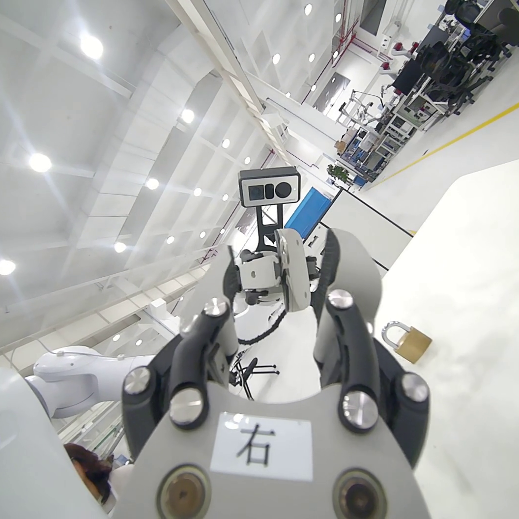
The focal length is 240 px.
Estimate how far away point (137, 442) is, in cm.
5.4
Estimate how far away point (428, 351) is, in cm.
31.1
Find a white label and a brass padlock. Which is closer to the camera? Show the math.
White label: at (249, 446), depth ≈ 5.0 cm
Brass padlock: at (413, 343), depth ≈ 32.3 cm
Compare the depths: 5.0 < 32.3
Closer to the camera: white label
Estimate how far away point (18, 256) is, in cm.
278.4
